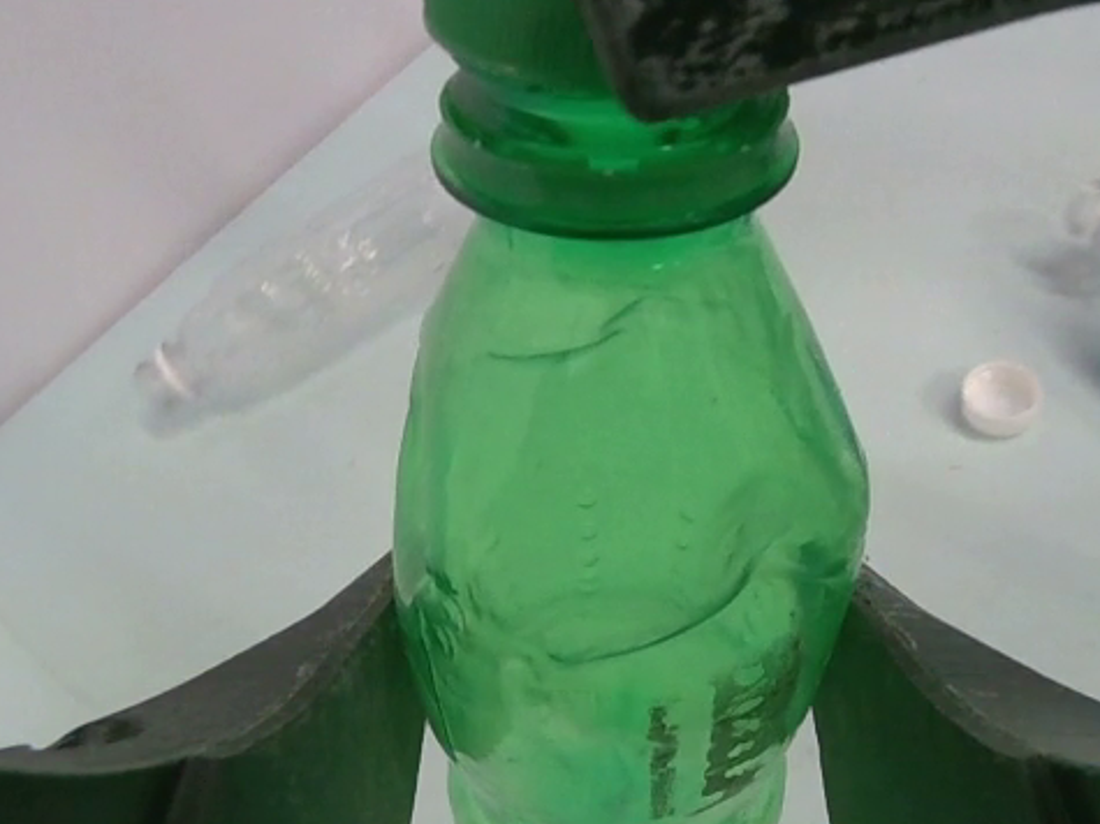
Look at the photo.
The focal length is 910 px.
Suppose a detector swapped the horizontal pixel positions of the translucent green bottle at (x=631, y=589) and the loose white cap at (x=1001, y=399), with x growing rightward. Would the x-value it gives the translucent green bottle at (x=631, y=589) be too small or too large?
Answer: too large
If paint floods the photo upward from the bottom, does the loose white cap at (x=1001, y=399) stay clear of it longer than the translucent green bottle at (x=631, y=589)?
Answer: yes
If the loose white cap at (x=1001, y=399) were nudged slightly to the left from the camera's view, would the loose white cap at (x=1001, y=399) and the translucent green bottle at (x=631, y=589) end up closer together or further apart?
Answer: closer together
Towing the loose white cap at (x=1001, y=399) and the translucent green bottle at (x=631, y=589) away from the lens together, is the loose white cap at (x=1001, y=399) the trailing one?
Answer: no
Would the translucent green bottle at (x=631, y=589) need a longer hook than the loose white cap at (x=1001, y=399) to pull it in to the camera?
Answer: no
